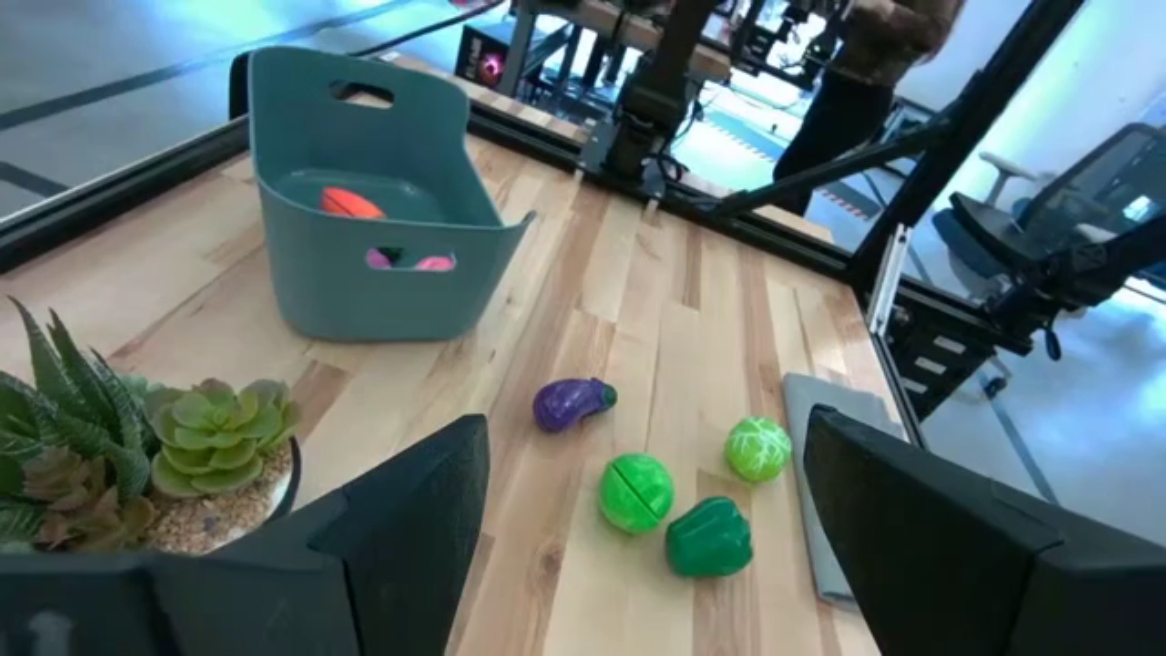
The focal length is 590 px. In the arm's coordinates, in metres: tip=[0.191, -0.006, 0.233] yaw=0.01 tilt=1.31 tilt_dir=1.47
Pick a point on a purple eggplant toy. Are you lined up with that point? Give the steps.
Purple eggplant toy: at (576, 398)
Spot straight below the gripper: below the image
Gap right in the image ≈ 0.060 m
Gap up in the image ≈ 0.245 m
Image right, in the arm's axes = (cos(yaw), sin(yaw)) = (cos(0.01), sin(0.01)) = (1.000, 0.010)
Image up, in the arm's axes = (-sin(yaw), cos(yaw)) = (-0.010, 1.000)
Move = gap right × image right + gap up × image up = 0.060 × (1.000, 0.010) + 0.245 × (-0.010, 1.000) = (0.058, 0.246) m
New position = tip + move = (0.191, -0.006) + (0.058, 0.246) = (0.249, 0.240) m
Distance to move = √(0.058² + 0.246²) = 0.253 m
Lined up (within 0.02 m)? 0.253 ≥ 0.02, so no
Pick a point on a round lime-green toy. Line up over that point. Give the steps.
Round lime-green toy: at (638, 481)
Spot straight below the gripper: below the image
Gap right in the image ≈ 0.099 m
Gap up in the image ≈ 0.170 m
Image right, in the arm's axes = (cos(yaw), sin(yaw)) = (cos(0.01), sin(0.01)) = (1.000, 0.010)
Image up, in the arm's axes = (-sin(yaw), cos(yaw)) = (-0.010, 1.000)
Move = gap right × image right + gap up × image up = 0.099 × (1.000, 0.010) + 0.170 × (-0.010, 1.000) = (0.097, 0.171) m
New position = tip + move = (0.191, -0.006) + (0.097, 0.171) = (0.288, 0.165) m
Distance to move = √(0.097² + 0.171²) = 0.197 m
Lined up before moving (within 0.02 m)? 0.197 ≥ 0.02, so no
